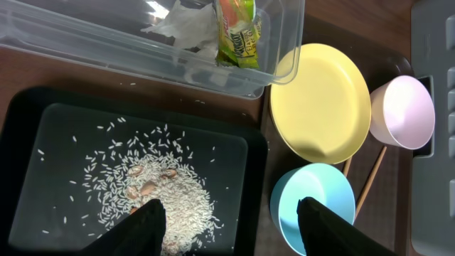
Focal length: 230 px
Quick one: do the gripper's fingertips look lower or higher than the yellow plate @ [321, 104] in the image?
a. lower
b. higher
a.
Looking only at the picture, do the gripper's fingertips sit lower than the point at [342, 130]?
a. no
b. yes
b.
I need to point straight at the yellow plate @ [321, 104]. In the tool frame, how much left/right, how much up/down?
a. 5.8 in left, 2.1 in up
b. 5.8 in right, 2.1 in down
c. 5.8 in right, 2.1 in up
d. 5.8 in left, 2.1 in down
b.
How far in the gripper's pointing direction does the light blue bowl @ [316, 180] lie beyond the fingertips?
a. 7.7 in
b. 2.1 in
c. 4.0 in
a.
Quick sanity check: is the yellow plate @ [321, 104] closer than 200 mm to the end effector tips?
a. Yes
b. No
b.
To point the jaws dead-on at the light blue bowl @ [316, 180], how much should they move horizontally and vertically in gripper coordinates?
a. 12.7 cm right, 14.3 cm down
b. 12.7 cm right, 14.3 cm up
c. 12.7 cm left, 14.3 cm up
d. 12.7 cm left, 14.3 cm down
a.
